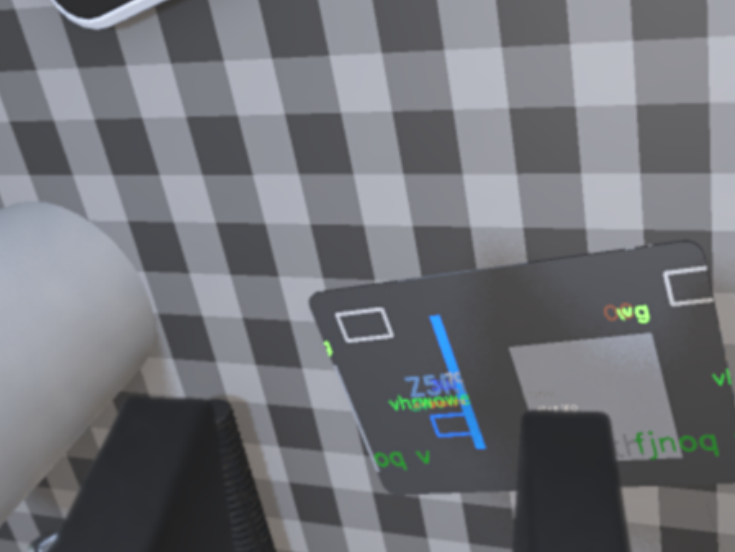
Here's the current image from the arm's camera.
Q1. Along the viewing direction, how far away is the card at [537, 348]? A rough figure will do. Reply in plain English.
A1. That's 0.20 meters.

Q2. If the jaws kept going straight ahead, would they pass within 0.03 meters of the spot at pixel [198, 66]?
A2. Nope.

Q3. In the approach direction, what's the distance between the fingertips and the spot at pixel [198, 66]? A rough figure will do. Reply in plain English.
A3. Around 0.11 meters forward.

